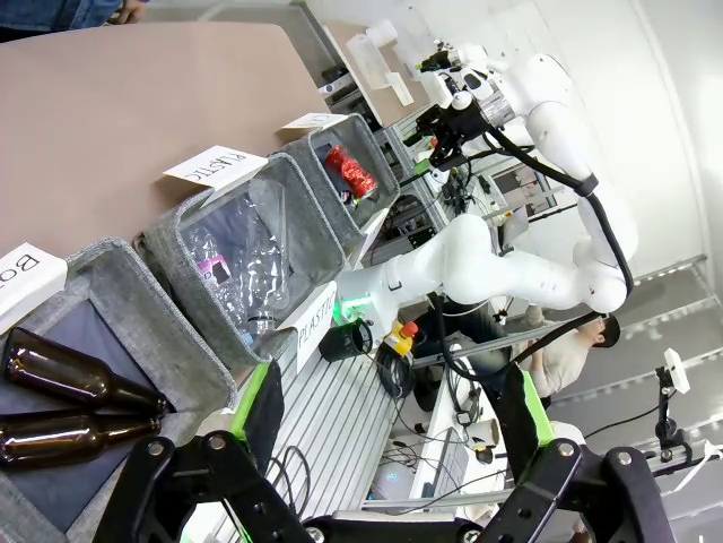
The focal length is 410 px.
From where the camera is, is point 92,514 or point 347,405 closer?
point 92,514

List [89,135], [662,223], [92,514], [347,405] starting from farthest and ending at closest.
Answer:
[662,223], [347,405], [89,135], [92,514]

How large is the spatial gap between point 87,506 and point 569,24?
344.7cm

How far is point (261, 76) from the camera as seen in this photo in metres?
0.811

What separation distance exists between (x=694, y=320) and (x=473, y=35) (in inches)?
111.90

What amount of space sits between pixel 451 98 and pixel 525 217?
2363 mm

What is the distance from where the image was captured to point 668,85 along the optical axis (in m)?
2.259

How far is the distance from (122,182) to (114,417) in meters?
0.304

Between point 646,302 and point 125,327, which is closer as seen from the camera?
point 125,327

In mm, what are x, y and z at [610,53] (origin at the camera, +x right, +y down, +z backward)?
(1851, -1669, -2340)

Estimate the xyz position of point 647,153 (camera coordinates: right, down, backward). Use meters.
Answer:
(2.254, -0.981, -2.587)

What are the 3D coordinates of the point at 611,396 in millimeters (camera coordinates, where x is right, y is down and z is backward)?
(1832, 872, -2546)

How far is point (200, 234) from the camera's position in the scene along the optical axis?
56.1 centimetres

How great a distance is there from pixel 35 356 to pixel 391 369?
954 millimetres

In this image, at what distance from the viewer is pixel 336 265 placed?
0.696 m

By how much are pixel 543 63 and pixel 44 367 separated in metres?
0.830

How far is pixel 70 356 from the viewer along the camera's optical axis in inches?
12.63

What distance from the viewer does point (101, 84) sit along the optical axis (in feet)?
1.531

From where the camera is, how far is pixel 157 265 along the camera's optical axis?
18.48 inches

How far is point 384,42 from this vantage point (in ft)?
6.544

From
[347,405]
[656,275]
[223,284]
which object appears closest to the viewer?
[223,284]

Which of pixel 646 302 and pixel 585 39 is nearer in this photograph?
pixel 585 39

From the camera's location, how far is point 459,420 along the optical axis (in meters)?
1.142
